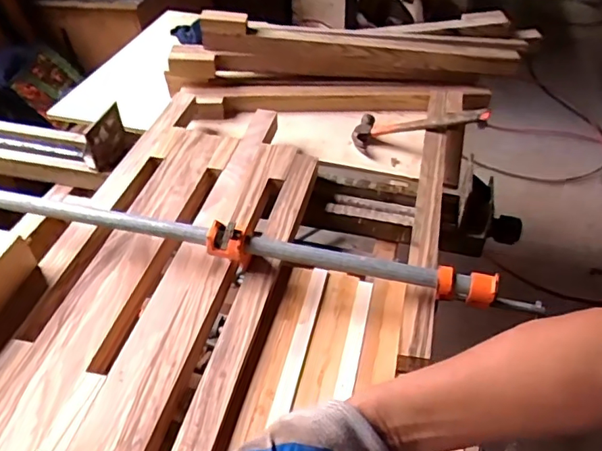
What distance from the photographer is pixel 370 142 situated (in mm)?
1170

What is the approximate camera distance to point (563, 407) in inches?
15.83

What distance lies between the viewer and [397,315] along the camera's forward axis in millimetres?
751

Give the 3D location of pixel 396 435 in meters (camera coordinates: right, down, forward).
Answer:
(0.080, 0.174, 0.426)

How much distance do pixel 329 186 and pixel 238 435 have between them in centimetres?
52.2

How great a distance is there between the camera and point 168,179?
95.8cm

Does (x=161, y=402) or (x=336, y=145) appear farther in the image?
(x=336, y=145)

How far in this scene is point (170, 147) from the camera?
3.494 feet

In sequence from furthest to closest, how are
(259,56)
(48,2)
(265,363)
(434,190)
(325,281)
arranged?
(48,2) → (259,56) → (434,190) → (325,281) → (265,363)

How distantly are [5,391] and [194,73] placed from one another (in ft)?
2.832

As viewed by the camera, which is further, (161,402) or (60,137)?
(60,137)

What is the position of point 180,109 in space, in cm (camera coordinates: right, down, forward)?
(-26.3, -25.7, 117.0)

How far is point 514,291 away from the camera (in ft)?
6.479

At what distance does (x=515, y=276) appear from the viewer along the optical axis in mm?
2007

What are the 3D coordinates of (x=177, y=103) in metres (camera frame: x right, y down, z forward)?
(-0.270, -0.268, 1.167)

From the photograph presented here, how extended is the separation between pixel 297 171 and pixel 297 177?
20 mm

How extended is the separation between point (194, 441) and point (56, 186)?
74.5 centimetres

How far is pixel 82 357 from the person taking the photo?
706mm

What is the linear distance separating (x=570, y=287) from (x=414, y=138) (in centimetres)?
125.9

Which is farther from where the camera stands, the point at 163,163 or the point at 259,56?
the point at 259,56

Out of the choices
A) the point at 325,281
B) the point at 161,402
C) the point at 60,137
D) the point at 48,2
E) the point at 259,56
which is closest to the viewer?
the point at 161,402

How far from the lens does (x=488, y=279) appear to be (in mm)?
684

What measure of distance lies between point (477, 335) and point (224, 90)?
1058 mm
